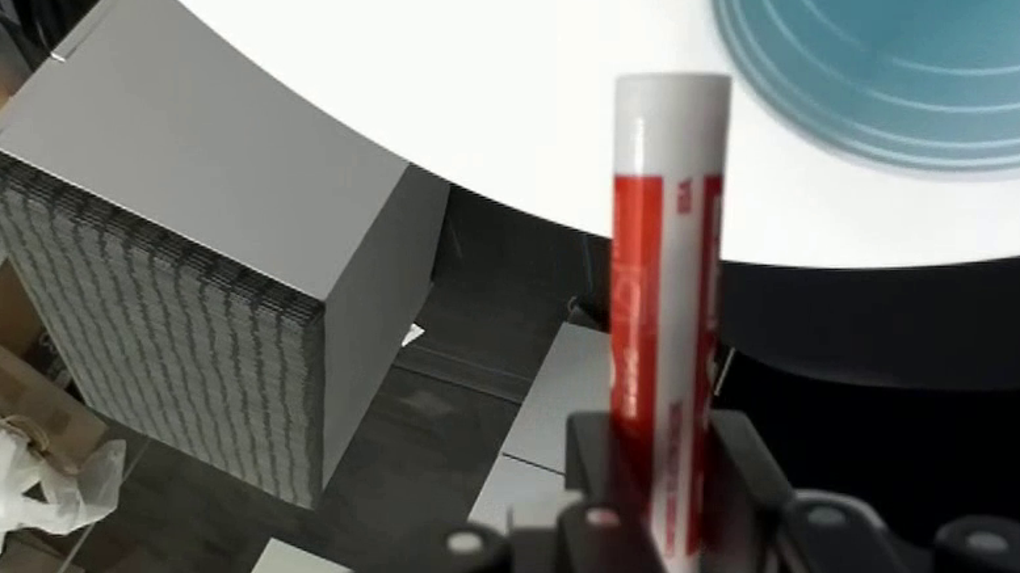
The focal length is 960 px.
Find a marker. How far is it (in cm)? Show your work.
Position in the image: (668, 276)
Edge pixels: (610, 323), (714, 329)
Apparent size = sqrt((714 - 610)^2 + (329 - 323)^2) = 104 px
Physical size ≈ 1.6 cm
Depth = focal length * physical size / apparent size = 960 * 1.6 / 104 = 14.8 cm
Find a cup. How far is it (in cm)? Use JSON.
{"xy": [985, 25], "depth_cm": 20.7}
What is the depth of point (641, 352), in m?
0.15
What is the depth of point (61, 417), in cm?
213.2
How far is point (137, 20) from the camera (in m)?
1.28
